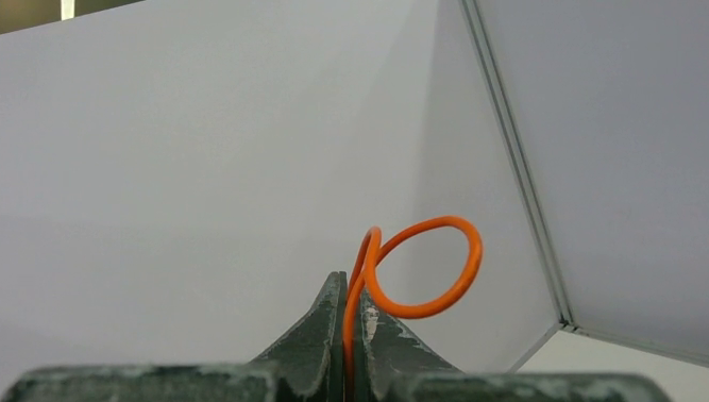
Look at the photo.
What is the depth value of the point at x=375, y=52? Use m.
Around 0.871 meters.
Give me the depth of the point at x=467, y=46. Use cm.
99.2 centimeters.
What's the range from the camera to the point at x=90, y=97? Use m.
0.628 meters, roughly.
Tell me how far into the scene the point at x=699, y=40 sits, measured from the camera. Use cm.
70.0 centimeters, roughly.
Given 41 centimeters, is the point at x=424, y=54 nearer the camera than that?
No
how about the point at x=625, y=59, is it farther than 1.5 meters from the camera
No
